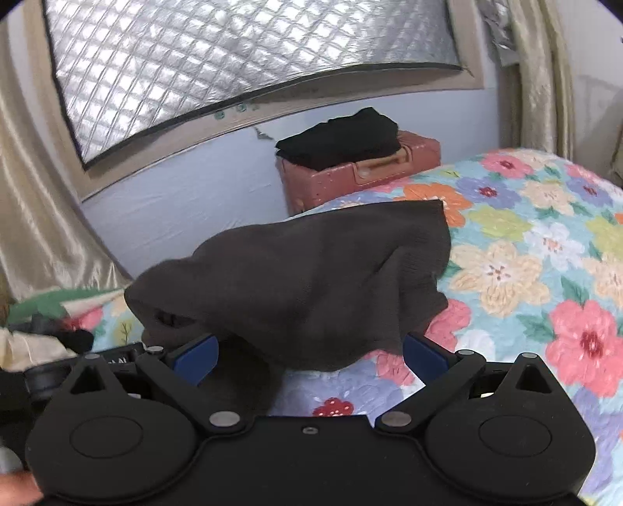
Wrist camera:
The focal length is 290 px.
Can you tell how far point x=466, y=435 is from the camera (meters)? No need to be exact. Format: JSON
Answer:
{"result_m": 0.04}
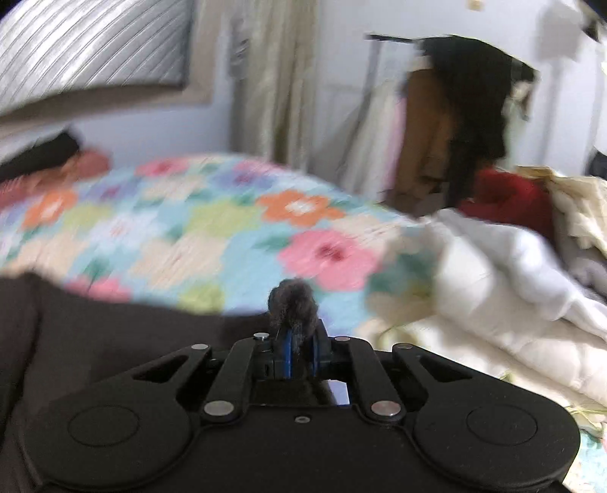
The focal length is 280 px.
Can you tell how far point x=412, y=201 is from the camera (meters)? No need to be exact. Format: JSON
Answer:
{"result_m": 0.85}
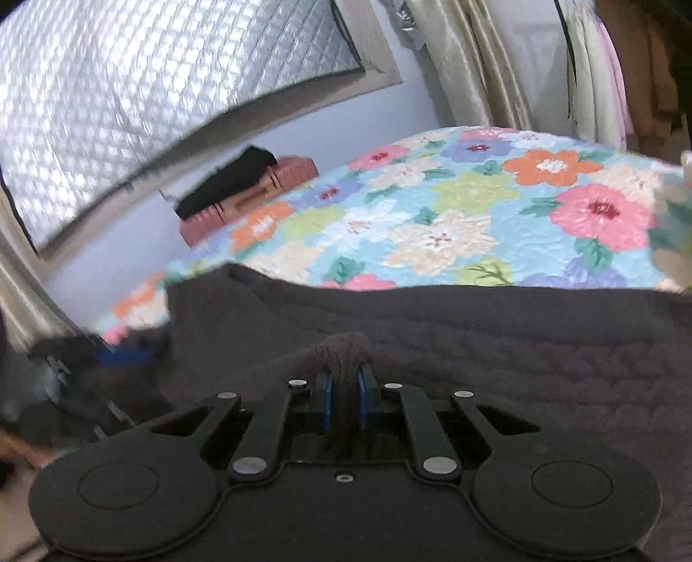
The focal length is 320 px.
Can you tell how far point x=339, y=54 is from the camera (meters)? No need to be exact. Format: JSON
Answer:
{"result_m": 0.92}
